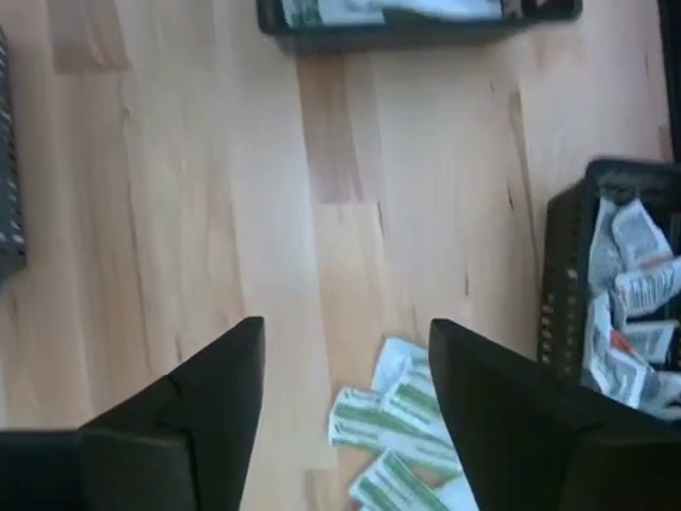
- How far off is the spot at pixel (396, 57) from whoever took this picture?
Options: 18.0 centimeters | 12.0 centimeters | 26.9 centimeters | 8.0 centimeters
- 26.9 centimeters
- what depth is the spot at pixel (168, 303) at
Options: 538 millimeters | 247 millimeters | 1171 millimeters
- 247 millimeters
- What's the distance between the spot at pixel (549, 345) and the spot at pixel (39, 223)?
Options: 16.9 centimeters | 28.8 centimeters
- 28.8 centimeters
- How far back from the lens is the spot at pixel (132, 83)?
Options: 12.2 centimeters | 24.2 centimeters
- 24.2 centimeters
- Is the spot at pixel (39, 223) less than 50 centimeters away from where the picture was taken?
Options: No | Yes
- Yes
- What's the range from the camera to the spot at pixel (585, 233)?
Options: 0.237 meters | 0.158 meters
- 0.237 meters
